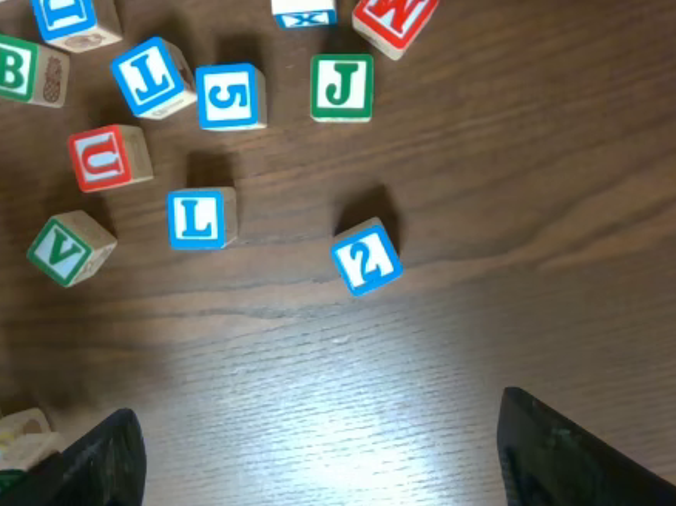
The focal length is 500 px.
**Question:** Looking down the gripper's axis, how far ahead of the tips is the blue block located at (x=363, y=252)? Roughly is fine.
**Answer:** 6 inches

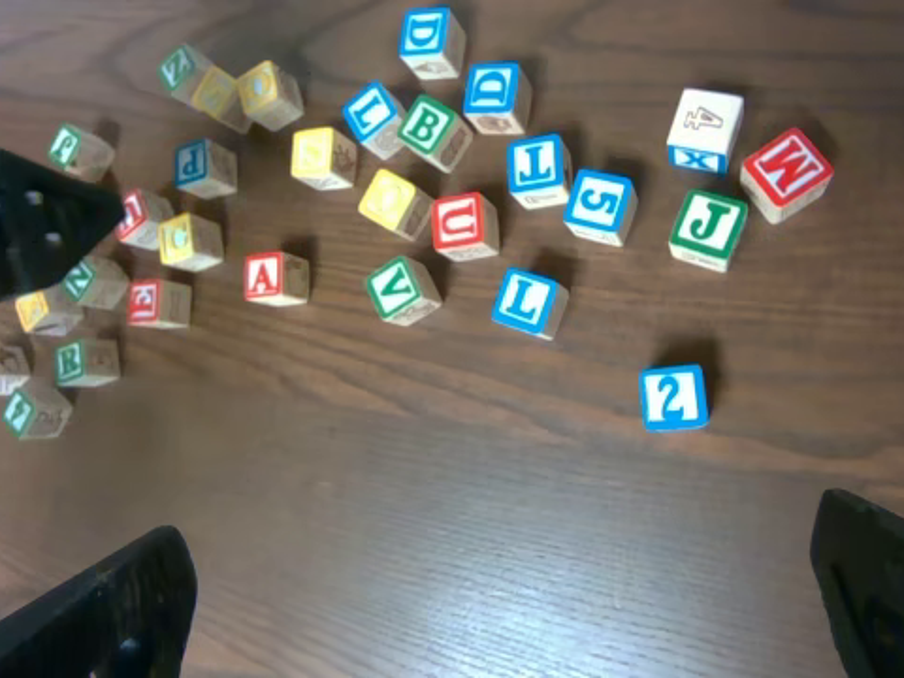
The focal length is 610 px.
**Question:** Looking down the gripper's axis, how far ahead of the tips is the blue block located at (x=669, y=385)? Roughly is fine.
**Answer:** 7 inches

